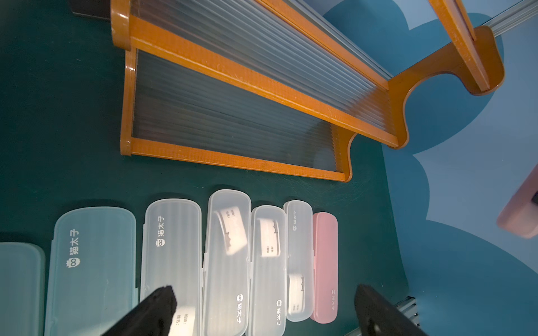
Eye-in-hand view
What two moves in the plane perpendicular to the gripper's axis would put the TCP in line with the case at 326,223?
Right by 13.8 cm / down by 19.7 cm.
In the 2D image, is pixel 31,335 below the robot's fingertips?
Yes.
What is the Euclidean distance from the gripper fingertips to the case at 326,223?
37.0 cm.
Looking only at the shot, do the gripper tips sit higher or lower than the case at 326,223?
Lower.
